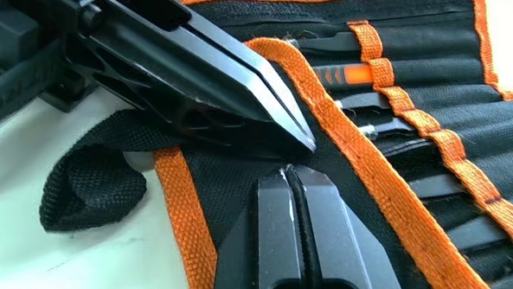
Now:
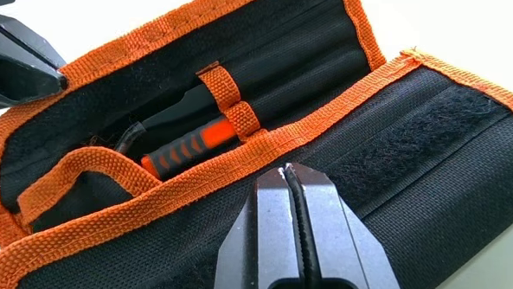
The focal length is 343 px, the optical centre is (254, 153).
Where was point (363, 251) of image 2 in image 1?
on the gripper
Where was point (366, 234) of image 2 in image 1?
on the gripper
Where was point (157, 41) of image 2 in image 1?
moved
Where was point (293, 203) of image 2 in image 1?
on the gripper
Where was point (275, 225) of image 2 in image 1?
moved
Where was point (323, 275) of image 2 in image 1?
on the gripper
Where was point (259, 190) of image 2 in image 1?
on the gripper
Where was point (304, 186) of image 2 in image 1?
on the gripper
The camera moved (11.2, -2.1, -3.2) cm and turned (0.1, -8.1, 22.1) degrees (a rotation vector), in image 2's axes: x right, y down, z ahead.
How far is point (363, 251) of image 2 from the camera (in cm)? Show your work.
In image 1: it moves with the camera, so can't triangulate
Estimated depth ≈ 6.0 cm
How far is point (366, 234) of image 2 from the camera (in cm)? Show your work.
In image 1: it moves with the camera, so can't triangulate
Estimated depth ≈ 6.3 cm
